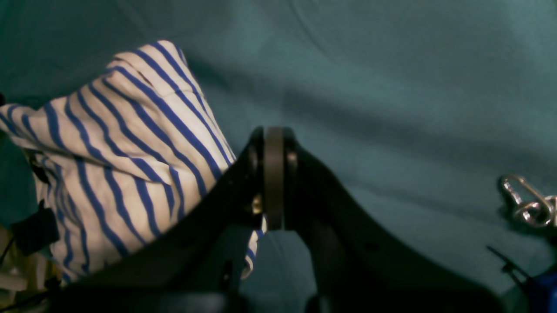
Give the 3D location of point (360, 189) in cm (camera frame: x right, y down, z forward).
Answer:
(6.6, 2.7, 19.4)

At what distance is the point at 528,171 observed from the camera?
0.170 metres

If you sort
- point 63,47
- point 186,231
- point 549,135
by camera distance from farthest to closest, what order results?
point 63,47, point 549,135, point 186,231

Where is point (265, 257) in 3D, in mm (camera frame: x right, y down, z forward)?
(-12, 88, 209)

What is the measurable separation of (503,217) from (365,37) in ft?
0.567

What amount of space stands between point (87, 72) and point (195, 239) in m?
0.305

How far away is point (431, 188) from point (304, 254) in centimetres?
11.4

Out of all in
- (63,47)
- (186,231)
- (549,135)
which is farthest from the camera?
(63,47)

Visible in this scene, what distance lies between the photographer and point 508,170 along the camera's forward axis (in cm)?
17.2

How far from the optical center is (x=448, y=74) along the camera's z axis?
0.184m

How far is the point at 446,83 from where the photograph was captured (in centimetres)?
18.4

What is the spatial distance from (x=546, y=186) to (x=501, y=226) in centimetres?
4.1

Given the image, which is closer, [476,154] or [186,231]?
[186,231]

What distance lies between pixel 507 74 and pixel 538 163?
6.8 cm

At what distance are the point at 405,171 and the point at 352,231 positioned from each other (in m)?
0.152

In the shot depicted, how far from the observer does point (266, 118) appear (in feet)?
0.701

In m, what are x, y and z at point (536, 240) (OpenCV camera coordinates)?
(0.183, 0.060, 0.166)

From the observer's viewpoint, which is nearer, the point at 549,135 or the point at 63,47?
the point at 549,135

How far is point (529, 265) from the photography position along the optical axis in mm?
166

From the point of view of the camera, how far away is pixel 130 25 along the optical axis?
254 millimetres

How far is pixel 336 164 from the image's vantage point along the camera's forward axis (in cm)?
19.9

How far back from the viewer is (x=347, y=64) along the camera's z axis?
202mm

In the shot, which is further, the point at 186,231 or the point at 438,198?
the point at 438,198
